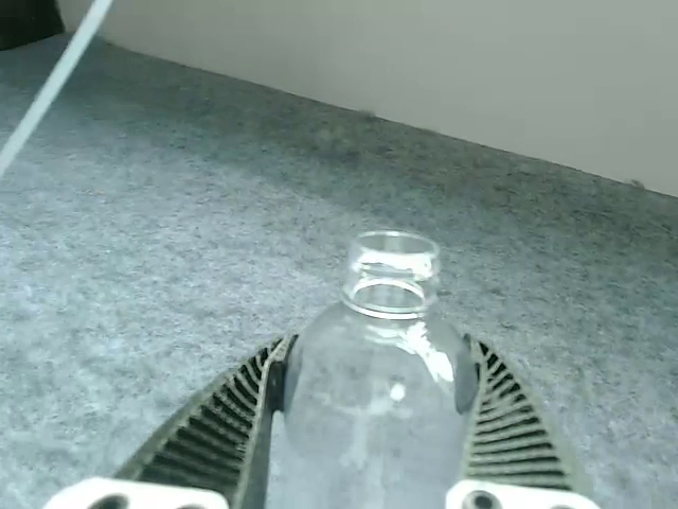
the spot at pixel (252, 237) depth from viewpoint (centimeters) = 32
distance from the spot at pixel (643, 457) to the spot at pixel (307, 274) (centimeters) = 20
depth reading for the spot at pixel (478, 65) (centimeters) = 41
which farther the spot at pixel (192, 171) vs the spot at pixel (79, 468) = spot at pixel (192, 171)
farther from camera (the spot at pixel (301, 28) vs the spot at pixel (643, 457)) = spot at pixel (301, 28)
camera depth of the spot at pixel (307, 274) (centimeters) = 30
